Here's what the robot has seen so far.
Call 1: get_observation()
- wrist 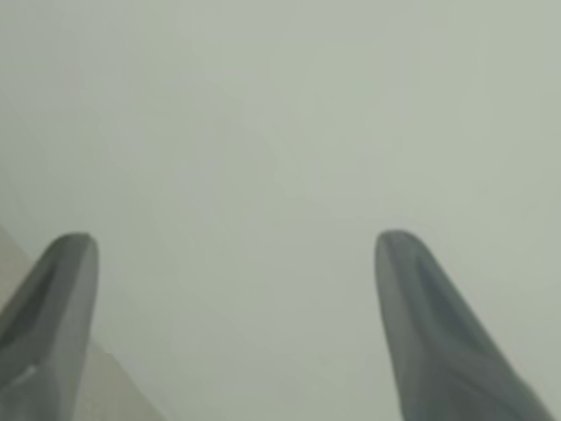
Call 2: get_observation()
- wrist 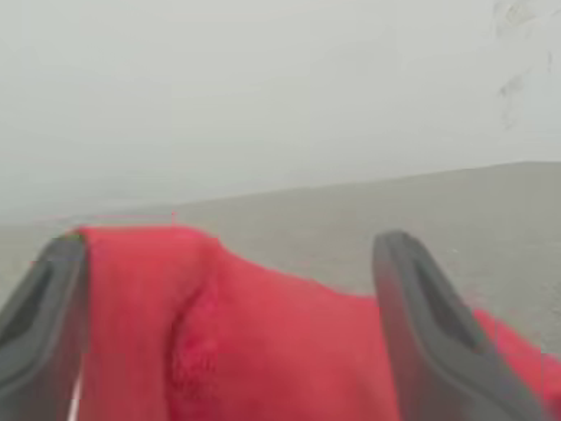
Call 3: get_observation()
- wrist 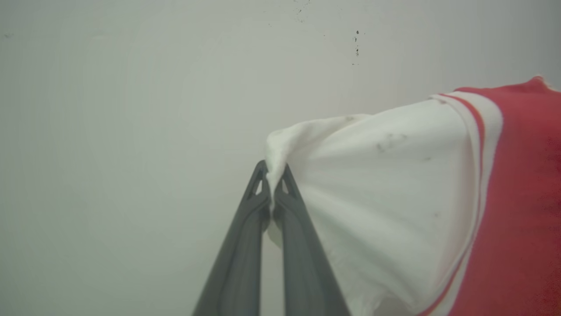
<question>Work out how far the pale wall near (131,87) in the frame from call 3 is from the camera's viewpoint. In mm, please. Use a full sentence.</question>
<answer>The pale wall near (131,87) in the frame from call 3 appears at a camera distance of 360 millimetres.</answer>
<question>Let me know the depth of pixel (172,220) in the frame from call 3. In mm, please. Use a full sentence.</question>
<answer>Relative to the camera, pixel (172,220) in the frame from call 3 sits at a depth of 430 millimetres.</answer>
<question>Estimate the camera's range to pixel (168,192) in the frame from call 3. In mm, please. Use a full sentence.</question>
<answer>Looking through the camera, pixel (168,192) in the frame from call 3 is about 422 millimetres away.</answer>
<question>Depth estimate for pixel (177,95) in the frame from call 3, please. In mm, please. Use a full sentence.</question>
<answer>Pixel (177,95) in the frame from call 3 lies at roughly 403 millimetres from the camera.</answer>
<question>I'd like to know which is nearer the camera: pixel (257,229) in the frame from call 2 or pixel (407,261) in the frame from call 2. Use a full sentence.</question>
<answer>When pixel (257,229) in the frame from call 2 and pixel (407,261) in the frame from call 2 are compared by distance to the camera, the closer is pixel (407,261) in the frame from call 2.</answer>
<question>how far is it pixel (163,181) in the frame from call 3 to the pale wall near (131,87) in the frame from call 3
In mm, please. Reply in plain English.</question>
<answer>Straight-line distance, pixel (163,181) in the frame from call 3 to the pale wall near (131,87) in the frame from call 3: 182 millimetres.</answer>
